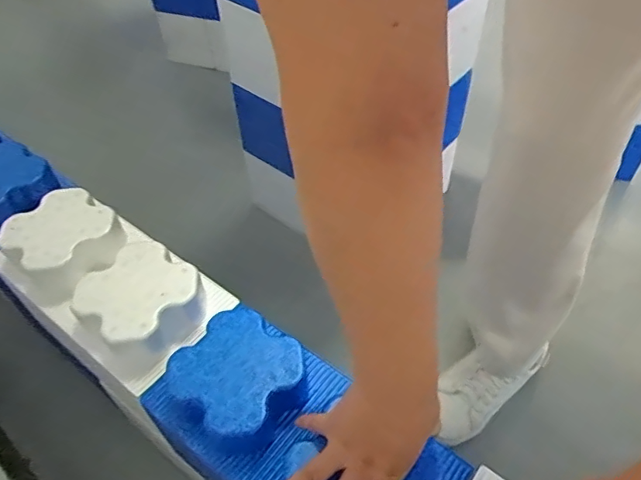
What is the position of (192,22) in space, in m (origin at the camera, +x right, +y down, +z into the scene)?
(-0.362, -0.616, 1.491)

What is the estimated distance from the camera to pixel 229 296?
609 millimetres

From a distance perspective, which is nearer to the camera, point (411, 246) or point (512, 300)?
point (411, 246)

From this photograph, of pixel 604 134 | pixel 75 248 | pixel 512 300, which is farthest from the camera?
pixel 512 300

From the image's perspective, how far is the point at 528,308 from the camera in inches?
28.57

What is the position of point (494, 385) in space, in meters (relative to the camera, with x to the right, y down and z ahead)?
(0.256, 0.213, 0.768)

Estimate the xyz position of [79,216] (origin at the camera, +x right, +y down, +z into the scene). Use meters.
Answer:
(-0.292, -0.029, 0.638)

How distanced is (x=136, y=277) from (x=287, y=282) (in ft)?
1.505

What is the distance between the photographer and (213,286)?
59.9cm

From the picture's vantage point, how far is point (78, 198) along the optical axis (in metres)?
0.660

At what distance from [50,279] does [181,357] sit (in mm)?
203

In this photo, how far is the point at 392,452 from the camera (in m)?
0.413

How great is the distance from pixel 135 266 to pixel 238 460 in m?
0.235

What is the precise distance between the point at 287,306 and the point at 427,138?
0.749 metres

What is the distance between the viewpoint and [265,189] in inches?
41.05

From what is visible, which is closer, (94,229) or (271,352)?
(271,352)

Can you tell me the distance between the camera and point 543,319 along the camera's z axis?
721mm

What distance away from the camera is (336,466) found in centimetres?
42.3

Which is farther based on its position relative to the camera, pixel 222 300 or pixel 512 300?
pixel 512 300

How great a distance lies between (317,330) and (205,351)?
0.478 meters

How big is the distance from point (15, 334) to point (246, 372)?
1.907ft

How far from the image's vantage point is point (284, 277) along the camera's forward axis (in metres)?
1.010

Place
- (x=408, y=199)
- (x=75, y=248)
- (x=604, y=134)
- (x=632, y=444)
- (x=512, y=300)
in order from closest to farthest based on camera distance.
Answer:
(x=408, y=199), (x=604, y=134), (x=75, y=248), (x=512, y=300), (x=632, y=444)
